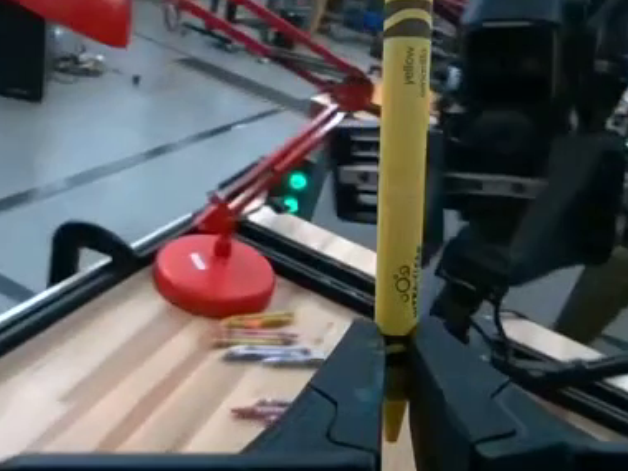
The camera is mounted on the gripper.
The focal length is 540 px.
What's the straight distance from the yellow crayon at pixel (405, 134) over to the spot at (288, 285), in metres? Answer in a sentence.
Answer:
The actual distance between the yellow crayon at pixel (405, 134) and the spot at (288, 285) is close to 0.625 metres.
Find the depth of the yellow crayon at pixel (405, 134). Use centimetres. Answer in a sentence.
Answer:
The estimated depth of the yellow crayon at pixel (405, 134) from the camera is 9.9 centimetres.
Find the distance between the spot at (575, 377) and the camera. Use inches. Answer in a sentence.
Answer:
In camera coordinates, the spot at (575, 377) has a depth of 25.0 inches.
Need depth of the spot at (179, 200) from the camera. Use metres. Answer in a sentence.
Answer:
The spot at (179, 200) is at a depth of 2.846 metres.
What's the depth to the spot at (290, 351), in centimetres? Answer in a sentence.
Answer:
The range from the camera to the spot at (290, 351) is 59.1 centimetres.
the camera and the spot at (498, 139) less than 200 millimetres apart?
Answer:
no
